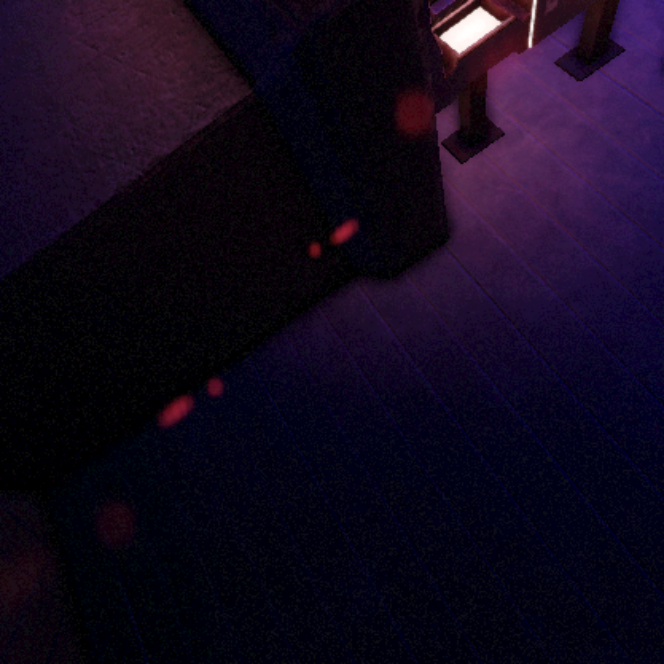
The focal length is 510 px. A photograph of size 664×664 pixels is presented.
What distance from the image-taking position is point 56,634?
16.9ft

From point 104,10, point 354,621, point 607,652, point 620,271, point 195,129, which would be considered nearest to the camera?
point 195,129

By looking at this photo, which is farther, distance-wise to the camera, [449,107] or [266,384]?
[449,107]

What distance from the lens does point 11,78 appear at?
384 centimetres

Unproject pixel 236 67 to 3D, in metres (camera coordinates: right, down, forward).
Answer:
(-0.63, -1.73, 3.20)

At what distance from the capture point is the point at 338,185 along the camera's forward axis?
13.2 feet

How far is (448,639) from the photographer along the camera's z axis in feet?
15.4

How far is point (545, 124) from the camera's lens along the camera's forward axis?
585 centimetres

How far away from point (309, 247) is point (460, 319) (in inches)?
69.7

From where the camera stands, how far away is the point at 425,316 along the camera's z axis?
5.56m

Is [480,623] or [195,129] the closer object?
[195,129]

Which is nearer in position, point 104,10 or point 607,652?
point 104,10

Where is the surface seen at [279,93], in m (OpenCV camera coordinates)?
(-0.34, -1.48, 3.07)

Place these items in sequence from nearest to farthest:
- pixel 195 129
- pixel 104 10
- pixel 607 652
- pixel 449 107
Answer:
pixel 195 129, pixel 104 10, pixel 607 652, pixel 449 107

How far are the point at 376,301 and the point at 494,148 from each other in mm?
2194

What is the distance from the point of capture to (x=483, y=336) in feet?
17.6

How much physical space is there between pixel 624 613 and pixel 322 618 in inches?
98.5

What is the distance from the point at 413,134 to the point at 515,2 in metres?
1.88

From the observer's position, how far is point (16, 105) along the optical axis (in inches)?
146

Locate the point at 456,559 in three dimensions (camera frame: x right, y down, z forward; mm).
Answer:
(1075, 2035, 4855)

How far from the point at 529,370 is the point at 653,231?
5.87 ft

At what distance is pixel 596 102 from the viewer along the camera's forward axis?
578 centimetres

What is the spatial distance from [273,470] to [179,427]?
128 centimetres
